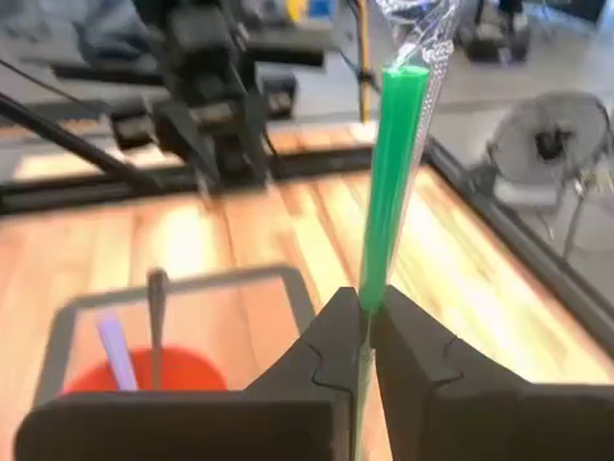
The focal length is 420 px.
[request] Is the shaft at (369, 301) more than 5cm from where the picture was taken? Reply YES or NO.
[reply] YES
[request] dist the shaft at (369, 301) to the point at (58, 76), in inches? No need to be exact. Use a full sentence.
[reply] Measured point to point, the shaft at (369, 301) and the point at (58, 76) are 46in apart.
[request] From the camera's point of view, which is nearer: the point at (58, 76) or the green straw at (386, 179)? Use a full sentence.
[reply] Of the green straw at (386, 179) and the point at (58, 76), the one nearer the lens is the green straw at (386, 179).
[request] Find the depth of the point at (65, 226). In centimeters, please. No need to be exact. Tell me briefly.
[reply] The point at (65, 226) is at a depth of 62cm.
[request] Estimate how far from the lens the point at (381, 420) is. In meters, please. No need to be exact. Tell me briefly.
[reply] From the lens, the point at (381, 420) is about 0.40m away.
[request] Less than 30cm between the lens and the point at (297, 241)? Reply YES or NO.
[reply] NO
